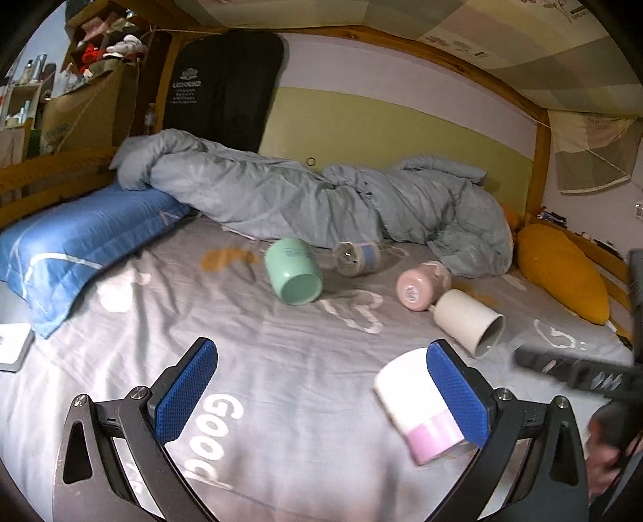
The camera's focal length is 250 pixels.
**Need depth of the crumpled grey duvet near (x=322, y=196) from the camera. Reply in plain English.**
About 66.0 centimetres from the camera.

**Need depth of the plain white cup near (x=468, y=321) from the camera. Reply in plain English.**
About 32.6 centimetres from the camera.

**Need depth of the small blue-banded cup near (x=359, y=257) from the camera. Reply in plain English.**
About 52.6 centimetres from the camera.

